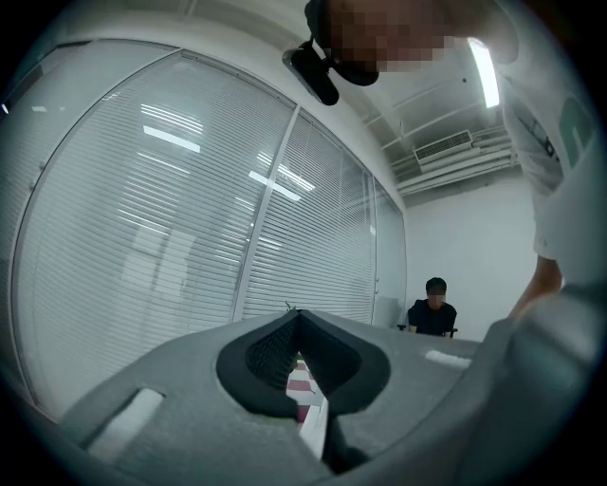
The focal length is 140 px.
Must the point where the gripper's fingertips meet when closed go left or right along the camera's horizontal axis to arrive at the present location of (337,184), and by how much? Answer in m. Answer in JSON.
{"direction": "right", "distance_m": 0.247}

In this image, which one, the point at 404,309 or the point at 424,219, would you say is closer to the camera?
the point at 404,309

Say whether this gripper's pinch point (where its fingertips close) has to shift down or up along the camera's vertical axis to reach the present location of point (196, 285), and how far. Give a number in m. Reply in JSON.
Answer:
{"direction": "down", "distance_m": 0.104}

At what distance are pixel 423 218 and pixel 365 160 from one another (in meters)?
1.468

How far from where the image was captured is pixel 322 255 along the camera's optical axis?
823 mm

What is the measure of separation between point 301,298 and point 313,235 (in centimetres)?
34.5

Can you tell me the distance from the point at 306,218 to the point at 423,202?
247.1 cm

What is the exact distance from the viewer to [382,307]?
1.218m

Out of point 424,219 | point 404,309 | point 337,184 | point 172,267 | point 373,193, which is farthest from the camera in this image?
point 424,219

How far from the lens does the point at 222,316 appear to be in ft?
1.553

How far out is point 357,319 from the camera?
0.946 m

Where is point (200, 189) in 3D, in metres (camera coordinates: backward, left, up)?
(-0.484, 0.415, 0.214)

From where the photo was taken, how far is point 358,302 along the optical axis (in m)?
0.978

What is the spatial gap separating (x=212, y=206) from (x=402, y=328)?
6.568 feet

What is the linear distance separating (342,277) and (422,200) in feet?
7.780

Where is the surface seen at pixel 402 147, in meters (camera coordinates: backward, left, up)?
(-1.906, -1.705, 1.636)

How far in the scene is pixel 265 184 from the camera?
0.660 metres

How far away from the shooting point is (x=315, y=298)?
2.439ft

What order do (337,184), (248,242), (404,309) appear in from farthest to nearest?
(404,309), (337,184), (248,242)

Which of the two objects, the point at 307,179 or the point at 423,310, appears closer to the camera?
the point at 307,179

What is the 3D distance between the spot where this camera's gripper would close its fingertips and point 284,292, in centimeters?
56.6

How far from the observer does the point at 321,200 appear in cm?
88.6

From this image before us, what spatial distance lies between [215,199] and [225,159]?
207 millimetres

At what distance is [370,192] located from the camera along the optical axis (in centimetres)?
138.0

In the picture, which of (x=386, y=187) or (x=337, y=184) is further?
(x=386, y=187)

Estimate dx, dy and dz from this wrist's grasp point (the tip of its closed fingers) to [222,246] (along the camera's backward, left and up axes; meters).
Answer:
(-0.408, 0.326, 0.038)

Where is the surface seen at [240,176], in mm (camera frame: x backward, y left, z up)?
(-592, 290, 305)
